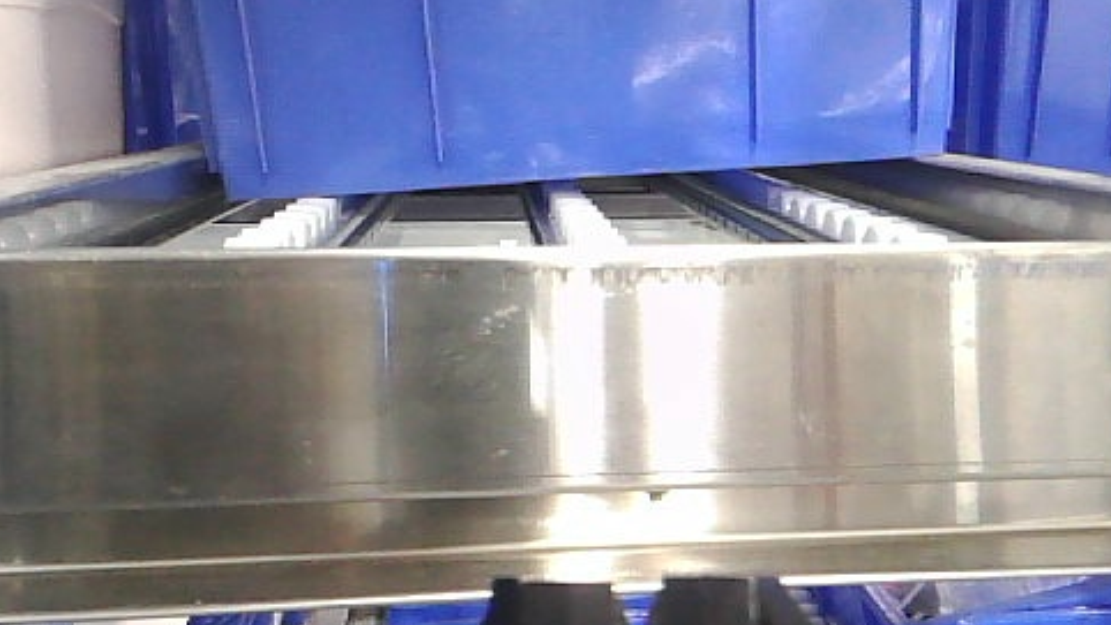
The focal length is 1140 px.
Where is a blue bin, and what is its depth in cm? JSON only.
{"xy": [766, 3], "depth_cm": 64.8}
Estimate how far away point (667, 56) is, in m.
0.650
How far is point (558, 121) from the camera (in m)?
0.654
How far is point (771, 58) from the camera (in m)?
0.657
